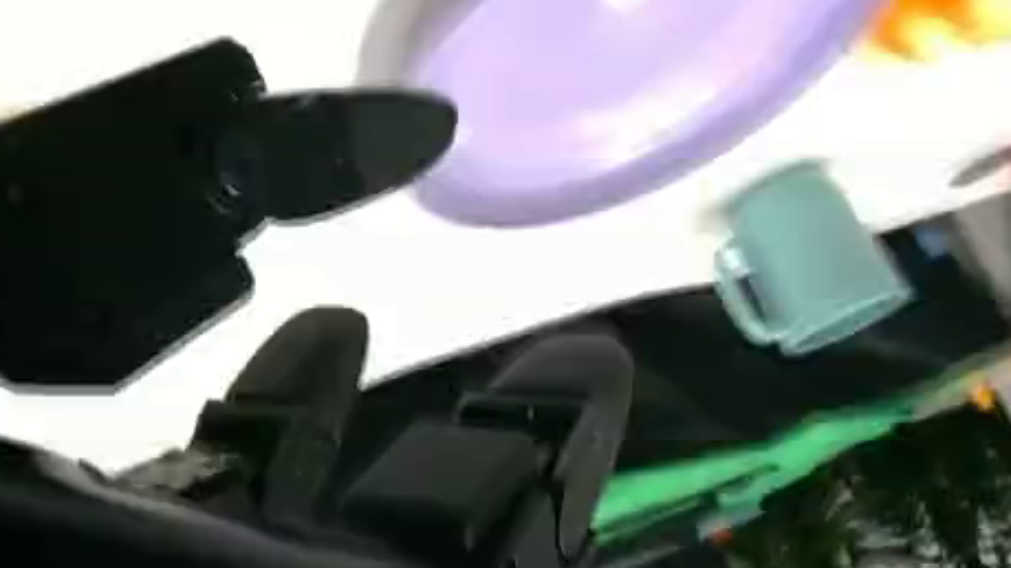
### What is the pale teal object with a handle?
It is a mug tipped at an angle in the view.

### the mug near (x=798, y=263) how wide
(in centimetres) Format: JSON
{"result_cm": 9.4}

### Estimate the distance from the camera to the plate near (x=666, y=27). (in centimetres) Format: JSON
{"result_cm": 33.3}

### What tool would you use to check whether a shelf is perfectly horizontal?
A spirit level

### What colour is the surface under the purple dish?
White

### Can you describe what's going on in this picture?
Black robotic fingers reach in from the left and bottom of a tilted, somewhat blurry view. A light purple dish and a teal mug sit on a bright white surface, with a dark area and a bright green strip beyond its edge. There is also a patch of orange and yellow in the top right corner.

